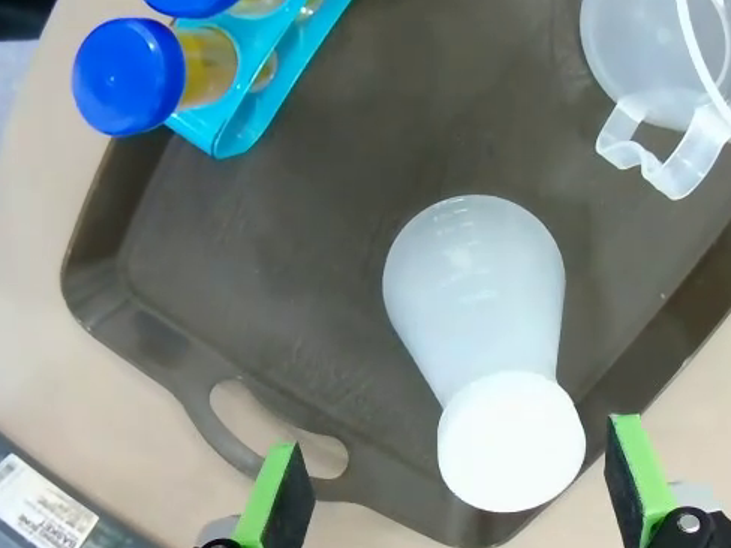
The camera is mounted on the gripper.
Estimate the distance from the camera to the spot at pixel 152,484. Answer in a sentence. It's 33.5 cm away.
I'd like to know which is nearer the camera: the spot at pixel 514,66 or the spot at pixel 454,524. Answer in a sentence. The spot at pixel 514,66 is closer to the camera.
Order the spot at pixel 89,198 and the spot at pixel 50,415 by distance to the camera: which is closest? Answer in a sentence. It looks like the spot at pixel 89,198 is nearer.
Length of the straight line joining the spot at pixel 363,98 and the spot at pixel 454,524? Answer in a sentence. My estimate is 23.9 cm.
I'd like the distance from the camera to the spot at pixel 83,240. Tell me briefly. 24.9 cm or so.
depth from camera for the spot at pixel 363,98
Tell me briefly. Maybe 23.6 cm.
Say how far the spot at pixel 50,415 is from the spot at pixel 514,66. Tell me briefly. Around 35.8 cm.
